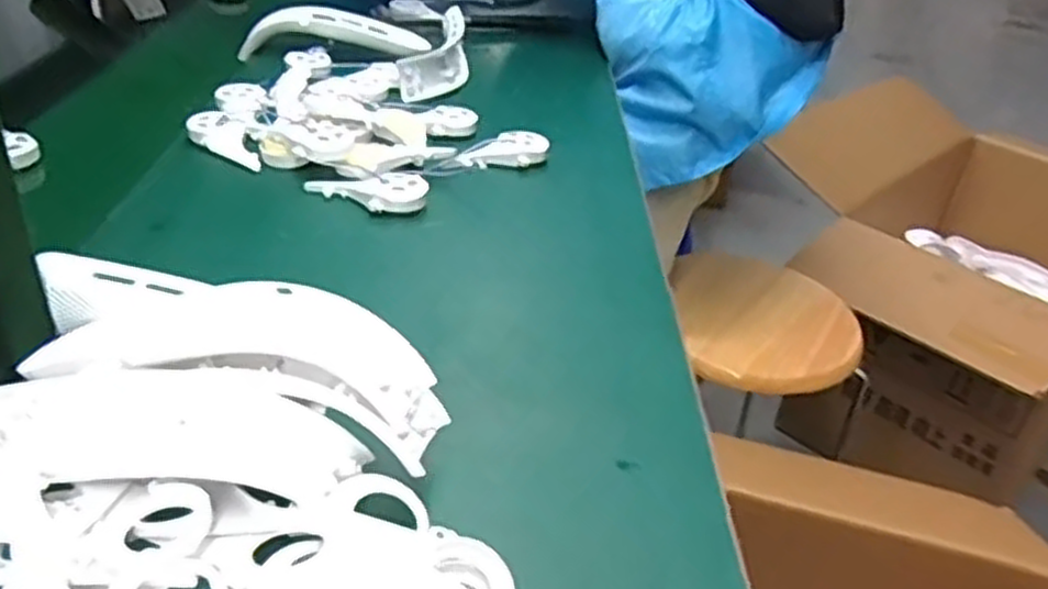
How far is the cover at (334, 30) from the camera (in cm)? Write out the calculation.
Opposite edges: (238, 51), (432, 45)
True size ≈ 21.1 cm
Size in pixels = √((432 - 238)² + (51 - 45)²) = 194 px
Focal length ≈ 850 px
Distance from the camera = focal length · true size / size in pixels = 850 · 21.1 / 194 = 92.4 cm
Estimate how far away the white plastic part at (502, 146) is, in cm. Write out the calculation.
Opposite edges: (457, 155), (548, 152)
True size ≈ 7.7 cm
Size in pixels = √((548 - 457)² + (155 - 152)²) = 91 px
Distance from the camera = focal length · true size / size in pixels = 850 · 7.7 / 91 = 71.9 cm
